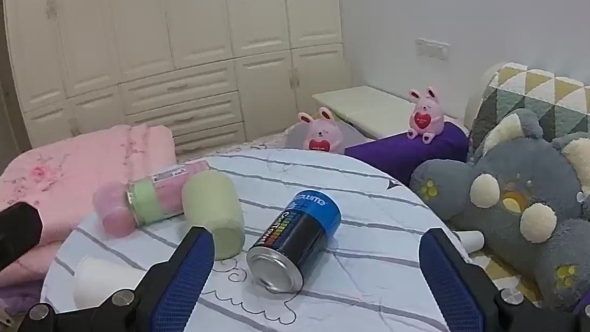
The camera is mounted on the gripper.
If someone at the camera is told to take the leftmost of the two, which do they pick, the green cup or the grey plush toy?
the green cup

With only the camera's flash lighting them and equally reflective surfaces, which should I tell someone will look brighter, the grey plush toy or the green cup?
the green cup

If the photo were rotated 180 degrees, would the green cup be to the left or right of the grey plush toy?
right

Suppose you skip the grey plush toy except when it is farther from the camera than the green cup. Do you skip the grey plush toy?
no

